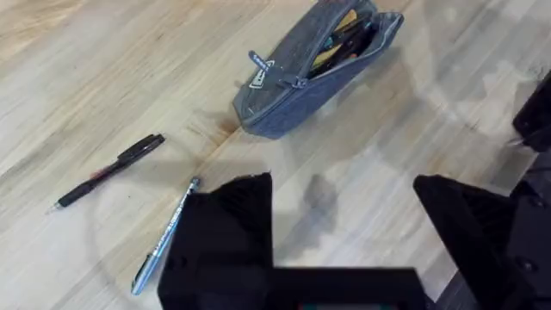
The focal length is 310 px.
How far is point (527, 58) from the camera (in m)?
0.514
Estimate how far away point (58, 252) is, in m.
0.336
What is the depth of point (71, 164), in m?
0.348
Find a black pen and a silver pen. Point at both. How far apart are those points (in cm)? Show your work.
Black pen: at (151, 141), depth ≈ 36.1 cm
Silver pen: at (153, 257), depth ≈ 35.1 cm
Difference across the image ≈ 13.0 cm
Depth difference = 36.1 - 35.1 = 1.0 cm
Straight-line distance = sqrt(difference across the image^2 + depth difference^2) = sqrt(13.0^2 + 1.0^2) = 13.0 cm
